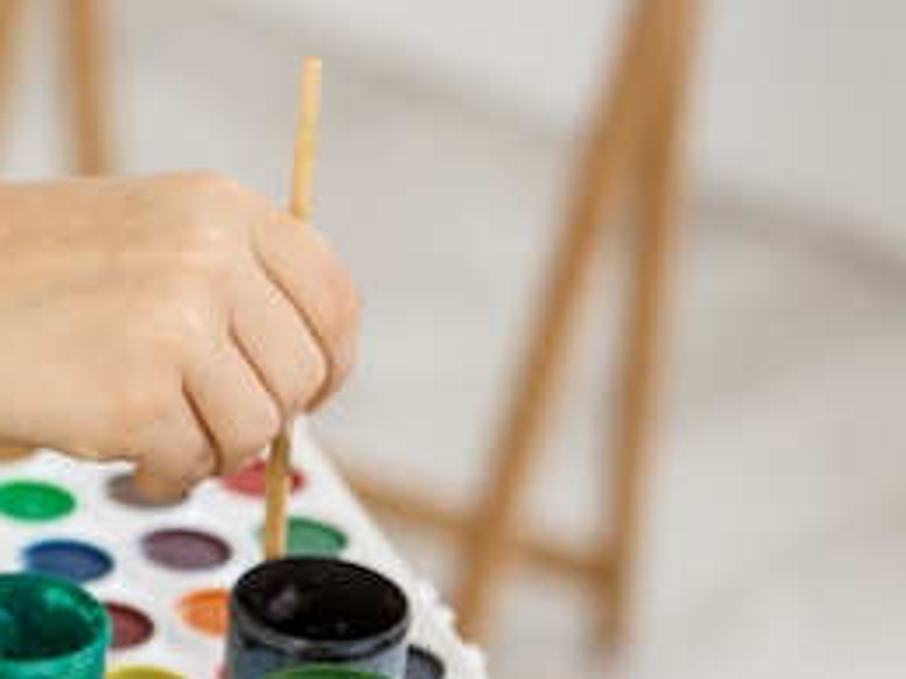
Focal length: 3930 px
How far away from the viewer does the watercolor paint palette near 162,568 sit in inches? 32.5
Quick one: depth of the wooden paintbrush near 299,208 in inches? 28.2
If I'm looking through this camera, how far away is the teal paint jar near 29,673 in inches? 28.1
